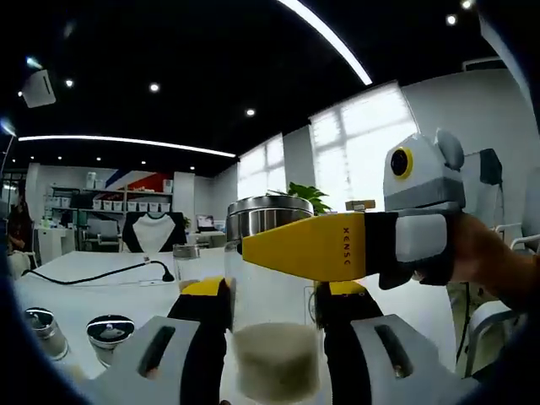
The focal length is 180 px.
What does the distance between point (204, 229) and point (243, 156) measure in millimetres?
2185

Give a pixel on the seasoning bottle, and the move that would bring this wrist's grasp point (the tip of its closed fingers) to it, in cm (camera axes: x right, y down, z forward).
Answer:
[274, 337], offset (0.2, 1.8, -5.5)

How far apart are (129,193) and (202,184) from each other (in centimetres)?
236.4

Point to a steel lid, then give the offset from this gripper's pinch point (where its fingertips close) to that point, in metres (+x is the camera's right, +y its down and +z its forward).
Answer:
(271, 215), offset (0.001, -0.043, -0.040)

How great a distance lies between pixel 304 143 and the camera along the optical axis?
2.939 metres

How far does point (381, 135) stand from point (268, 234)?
2.552m

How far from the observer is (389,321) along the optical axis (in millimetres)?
49

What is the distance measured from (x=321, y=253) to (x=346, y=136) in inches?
107.58

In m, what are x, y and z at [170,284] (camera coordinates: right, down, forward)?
(-0.275, 0.221, 0.369)

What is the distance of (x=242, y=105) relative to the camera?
280.5 centimetres

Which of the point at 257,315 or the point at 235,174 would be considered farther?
the point at 235,174

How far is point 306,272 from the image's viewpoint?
0.192 feet

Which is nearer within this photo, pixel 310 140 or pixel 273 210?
pixel 273 210

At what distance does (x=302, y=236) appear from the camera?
6.0cm

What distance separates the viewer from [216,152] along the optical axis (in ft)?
12.385

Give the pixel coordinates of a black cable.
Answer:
(100, 274)

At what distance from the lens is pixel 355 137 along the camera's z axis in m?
2.271

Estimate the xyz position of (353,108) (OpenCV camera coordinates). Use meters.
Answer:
(1.191, -1.411, 2.268)

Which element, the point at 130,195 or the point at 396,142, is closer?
the point at 396,142

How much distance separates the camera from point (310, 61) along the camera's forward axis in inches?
72.39
